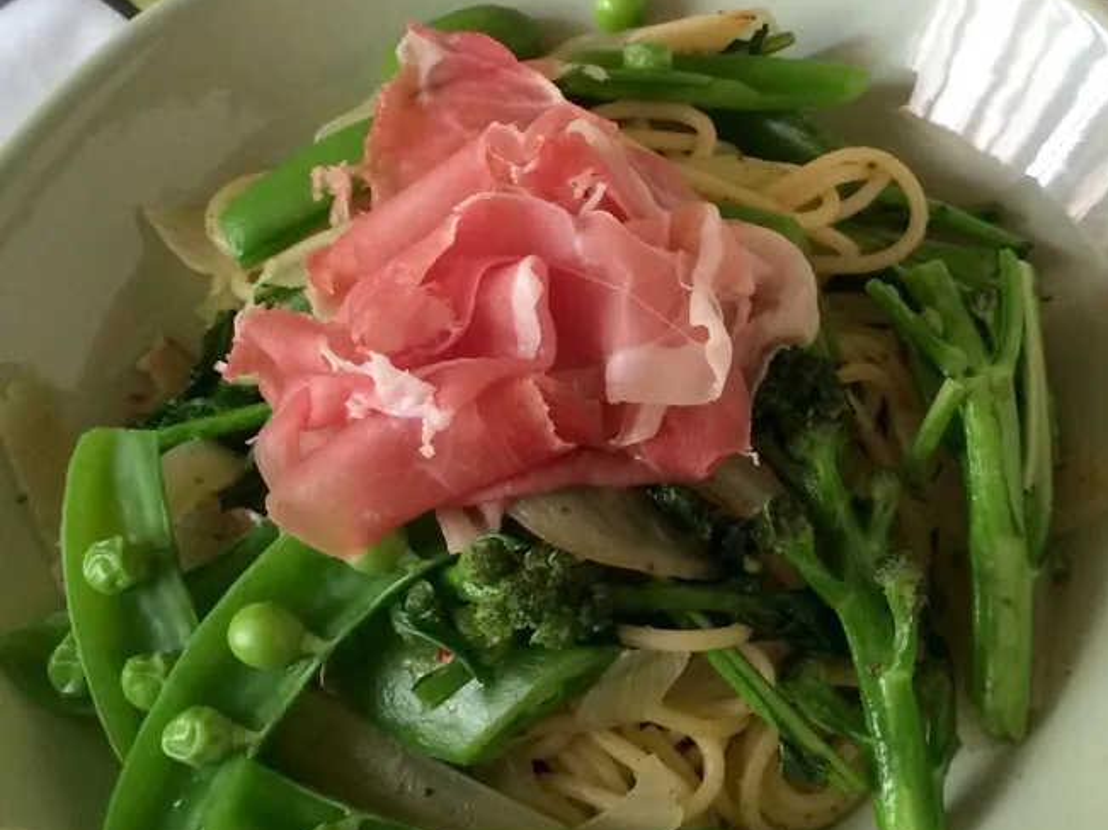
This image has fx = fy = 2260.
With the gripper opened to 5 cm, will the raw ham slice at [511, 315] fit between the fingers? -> no
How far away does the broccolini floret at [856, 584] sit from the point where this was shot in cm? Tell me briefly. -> It's roughly 36.5 cm from the lens.
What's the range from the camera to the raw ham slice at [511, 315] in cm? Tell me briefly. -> Estimated at 35.5 cm.
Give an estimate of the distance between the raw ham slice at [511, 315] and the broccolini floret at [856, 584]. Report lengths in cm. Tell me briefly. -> They're about 7.0 cm apart.
